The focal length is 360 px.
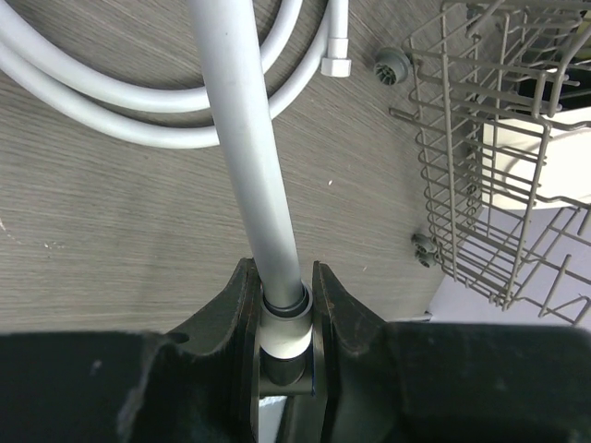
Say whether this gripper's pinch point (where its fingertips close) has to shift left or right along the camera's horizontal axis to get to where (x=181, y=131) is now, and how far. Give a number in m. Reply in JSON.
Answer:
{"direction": "left", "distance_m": 0.073}

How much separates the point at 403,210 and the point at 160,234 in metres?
0.359

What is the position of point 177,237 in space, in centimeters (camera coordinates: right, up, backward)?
(-9.5, -1.1, -29.0)

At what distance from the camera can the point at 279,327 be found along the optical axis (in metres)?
0.132

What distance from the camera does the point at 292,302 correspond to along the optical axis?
13.2 centimetres

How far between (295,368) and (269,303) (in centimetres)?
4.2

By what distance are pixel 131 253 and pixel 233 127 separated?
0.212 m

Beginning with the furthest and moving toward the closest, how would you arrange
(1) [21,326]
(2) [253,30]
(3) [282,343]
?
1. (1) [21,326]
2. (3) [282,343]
3. (2) [253,30]

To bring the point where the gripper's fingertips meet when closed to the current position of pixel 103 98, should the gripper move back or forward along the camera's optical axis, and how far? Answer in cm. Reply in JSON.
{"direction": "forward", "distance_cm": 4.8}

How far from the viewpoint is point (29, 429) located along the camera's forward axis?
29 millimetres

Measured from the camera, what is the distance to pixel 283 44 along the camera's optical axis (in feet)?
0.854

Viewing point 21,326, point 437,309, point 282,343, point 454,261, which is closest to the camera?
point 282,343

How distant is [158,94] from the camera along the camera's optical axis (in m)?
0.215

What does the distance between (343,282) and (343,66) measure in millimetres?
300

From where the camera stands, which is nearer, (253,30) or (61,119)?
(253,30)

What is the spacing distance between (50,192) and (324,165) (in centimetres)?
23.8

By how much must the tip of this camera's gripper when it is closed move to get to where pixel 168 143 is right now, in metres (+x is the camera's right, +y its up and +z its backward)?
(-0.081, 0.071, -0.088)

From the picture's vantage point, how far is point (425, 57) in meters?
0.357

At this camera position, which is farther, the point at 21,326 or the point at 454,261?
the point at 454,261

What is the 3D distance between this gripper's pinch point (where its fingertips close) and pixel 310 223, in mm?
249

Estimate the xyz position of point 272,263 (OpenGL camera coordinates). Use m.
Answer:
(-0.008, -0.013, -0.119)

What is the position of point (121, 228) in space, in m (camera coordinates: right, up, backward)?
(-0.124, -0.004, -0.256)

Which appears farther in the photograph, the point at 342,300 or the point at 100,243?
the point at 100,243

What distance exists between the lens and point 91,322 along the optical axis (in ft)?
0.894

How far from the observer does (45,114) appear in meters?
0.198

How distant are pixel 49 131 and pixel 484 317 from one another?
83.7cm

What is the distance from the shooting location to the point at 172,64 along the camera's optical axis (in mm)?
229
